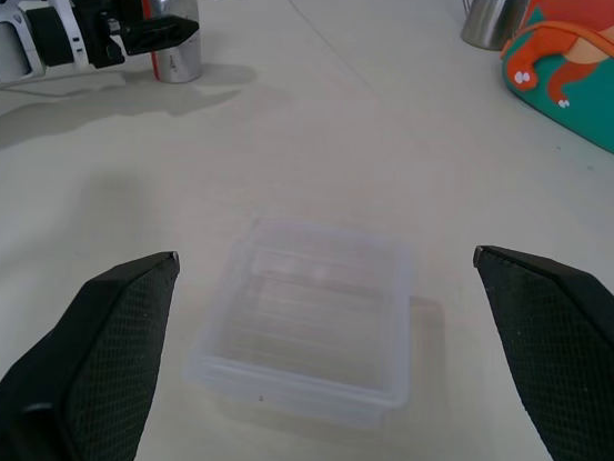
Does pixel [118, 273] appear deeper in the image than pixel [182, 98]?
no
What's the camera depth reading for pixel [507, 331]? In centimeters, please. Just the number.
9.1
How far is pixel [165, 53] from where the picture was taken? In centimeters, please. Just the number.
44.8
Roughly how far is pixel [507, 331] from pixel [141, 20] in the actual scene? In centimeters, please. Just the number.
41.9
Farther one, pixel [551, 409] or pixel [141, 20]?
pixel [141, 20]
